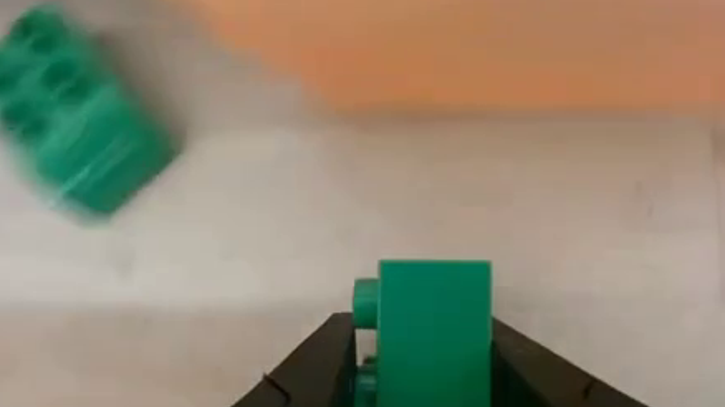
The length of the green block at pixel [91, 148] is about 5.2 cm.
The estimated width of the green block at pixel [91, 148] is 3.3 cm.
